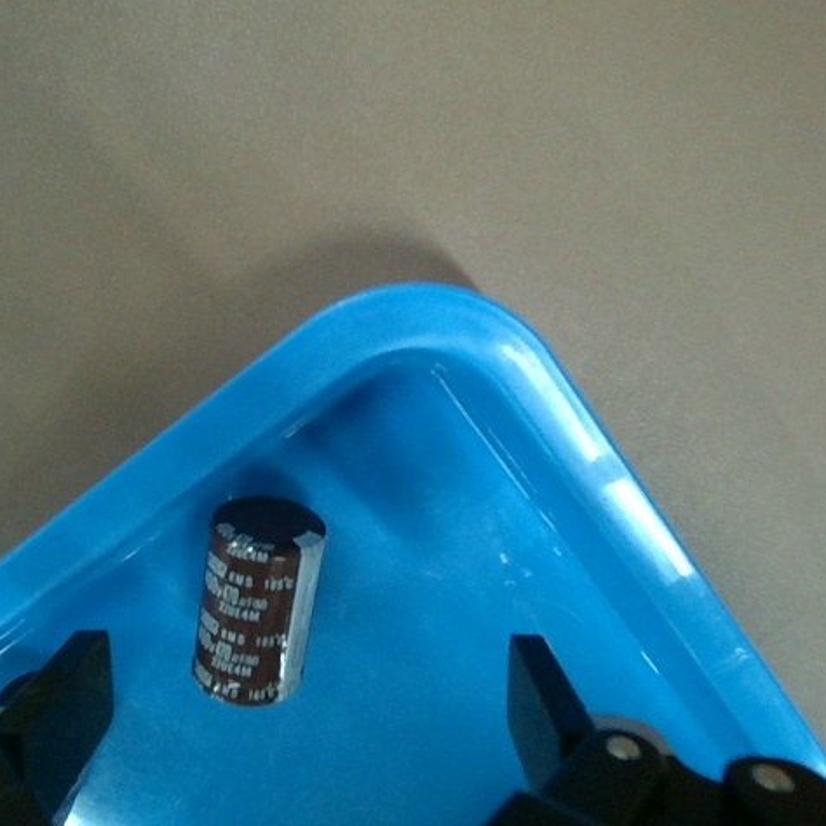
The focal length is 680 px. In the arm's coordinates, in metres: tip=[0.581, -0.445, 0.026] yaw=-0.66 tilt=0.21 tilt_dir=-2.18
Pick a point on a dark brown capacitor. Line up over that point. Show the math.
Dark brown capacitor: pixel (258, 600)
Where the gripper would land: (311, 648)
Gap right in the image ≈ -0.012 m
Gap up in the image ≈ 0.019 m
Image right, in the arm's axes = (cos(yaw), sin(yaw)) = (cos(-0.66), sin(-0.66)) = (0.790, -0.613)
Image up, in the arm's axes = (-sin(yaw), cos(yaw)) = (0.613, 0.790)
Move = gap right · image right + gap up · image up = -0.012 · (0.790, -0.613) + 0.019 · (0.613, 0.790) = (0.002, 0.022) m
New position = tip + move = (0.581, -0.445) + (0.002, 0.022) = (0.583, -0.423) m
Length of the move = √(0.002² + 0.022²) = 0.022 m
Lined up to begin with (within 0.02 m)? 0.022 ≥ 0.02, so no
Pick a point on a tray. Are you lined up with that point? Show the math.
Tray: pixel (521, 365)
Where the gripper would land: (311, 648)
Gap right in the image ≈ 0.047 m
Gap up in the image ≈ 0.075 m
Image right, in the arm's axes = (cos(yaw), sin(yaw)) = (cos(-0.66), sin(-0.66)) = (0.790, -0.613)
Image up, in the arm's axes = (-sin(yaw), cos(yaw)) = (0.613, 0.790)
Move = gap right · image right + gap up · image up = 0.047 · (0.790, -0.613) + 0.075 · (0.613, 0.790) = (0.083, 0.030) m
New position = tip + move = (0.581, -0.445) + (0.083, 0.030) = (0.664, -0.415) m
Length of the move = √(0.083² + 0.030²) = 0.088 m
Lined up (within 0.02 m)? 0.088 ≥ 0.02, so no
